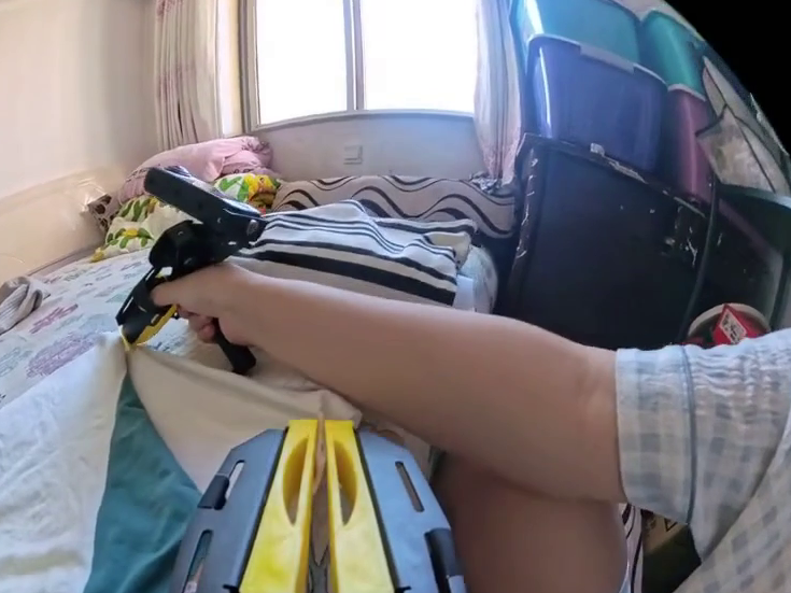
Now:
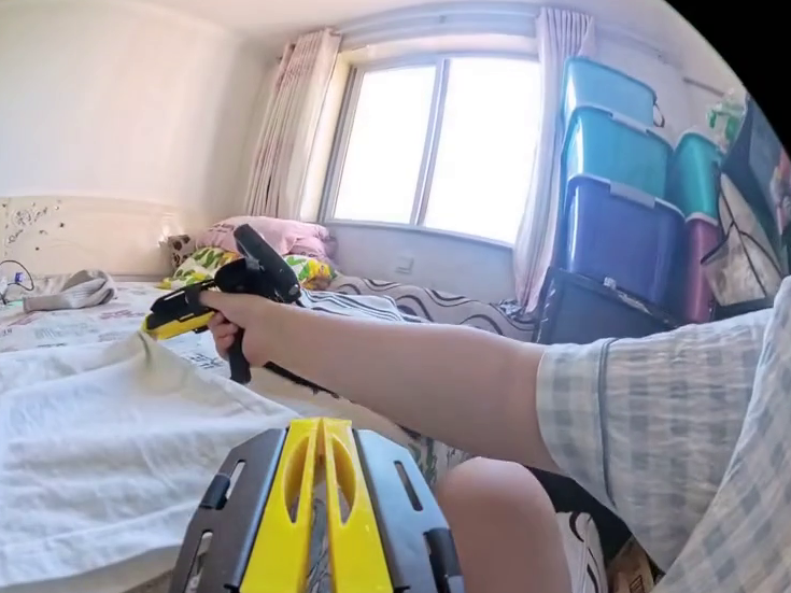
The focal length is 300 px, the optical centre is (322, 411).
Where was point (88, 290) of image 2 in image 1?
[15, 302]
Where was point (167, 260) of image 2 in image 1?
[94, 229]
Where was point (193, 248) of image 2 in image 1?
[117, 205]
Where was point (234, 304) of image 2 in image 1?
moved
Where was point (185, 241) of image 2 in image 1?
[107, 202]
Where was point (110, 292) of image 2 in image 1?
[38, 294]
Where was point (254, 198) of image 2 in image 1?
[167, 129]
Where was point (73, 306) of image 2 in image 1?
[5, 328]
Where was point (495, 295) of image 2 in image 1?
[463, 169]
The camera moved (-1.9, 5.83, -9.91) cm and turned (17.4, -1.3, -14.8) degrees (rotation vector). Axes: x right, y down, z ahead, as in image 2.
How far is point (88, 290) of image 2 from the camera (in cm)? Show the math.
In image 1: (15, 302)
Lens distortion: too large to triangulate
Depth ≈ 82.0 cm
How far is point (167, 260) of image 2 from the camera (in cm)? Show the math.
In image 1: (94, 229)
Lens distortion: too large to triangulate
Depth ≈ 220.3 cm
